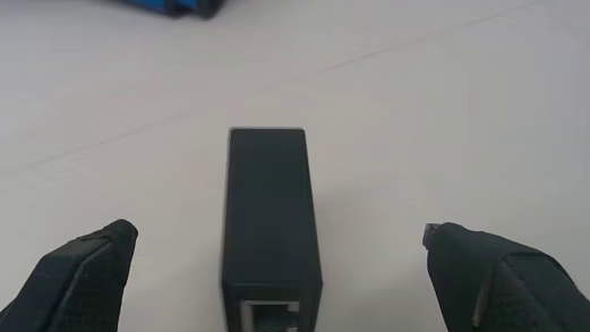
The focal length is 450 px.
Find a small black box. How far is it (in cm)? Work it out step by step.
Location: (272, 266)
Opposite edges: (222, 261), (319, 261)
Apparent size = 319 - 222 = 97 px
Physical size ≈ 1.9 cm
Distance = focal length * physical size / apparent size = 450 * 1.9 / 97 = 8.8 cm
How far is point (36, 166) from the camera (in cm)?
18.6
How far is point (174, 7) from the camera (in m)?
0.26
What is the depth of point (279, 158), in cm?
10.9
